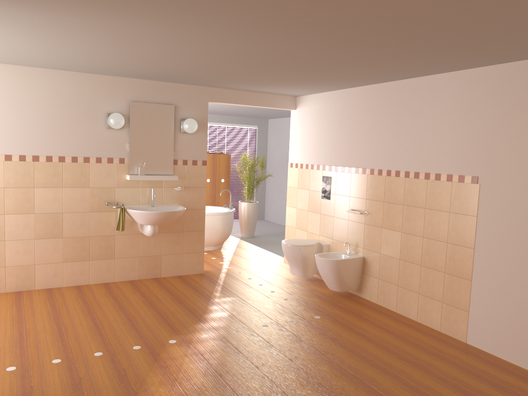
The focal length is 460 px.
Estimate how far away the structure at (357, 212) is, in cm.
496.9
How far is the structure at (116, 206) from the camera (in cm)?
491.0
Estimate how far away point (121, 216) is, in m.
4.90
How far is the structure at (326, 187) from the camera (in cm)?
549.2
